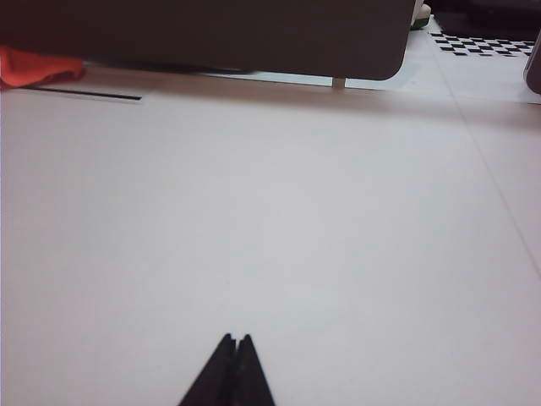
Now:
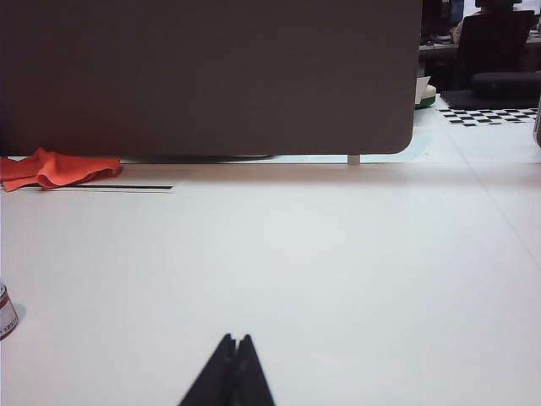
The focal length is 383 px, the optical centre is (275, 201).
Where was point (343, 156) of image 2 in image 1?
[328, 79]
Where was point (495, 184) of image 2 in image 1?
[479, 123]
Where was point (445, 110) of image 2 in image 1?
[437, 34]
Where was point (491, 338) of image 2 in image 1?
[458, 281]
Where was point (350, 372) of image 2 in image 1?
[323, 307]
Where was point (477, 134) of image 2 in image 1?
[466, 66]
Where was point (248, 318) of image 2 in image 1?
[225, 249]
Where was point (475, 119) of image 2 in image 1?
[466, 48]
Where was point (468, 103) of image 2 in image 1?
[461, 29]
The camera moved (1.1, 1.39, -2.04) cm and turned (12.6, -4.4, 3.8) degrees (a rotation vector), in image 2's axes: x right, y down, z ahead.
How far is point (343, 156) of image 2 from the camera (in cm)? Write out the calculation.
Same point in image 1: (328, 79)
Lens distortion: small
Corrected for the turn = (328, 79) rotated by (-12.6, 4.4, -3.8) degrees = (350, 162)
Disparity in x = 350 - 343 = 7 px, too small to triangulate
Depth by eye ~ 77.0 cm
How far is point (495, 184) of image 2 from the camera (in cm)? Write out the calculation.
Same point in image 1: (479, 123)
Lens distortion: small
Corrected for the turn = (479, 123) rotated by (-12.6, 4.4, -3.8) degrees = (510, 192)
Disparity in x = 510 - 495 = 15 px
Pixels from centre = 510 - 275 = 235 px
Depth = (focal length * move right - pixels from centre * move ahead) / disparity = (383 * 1.1 - 235 * (-2.04)) / 15 = (421.3 - (-479.4)) / 15 = 900.7 / 15 = 60.0 cm
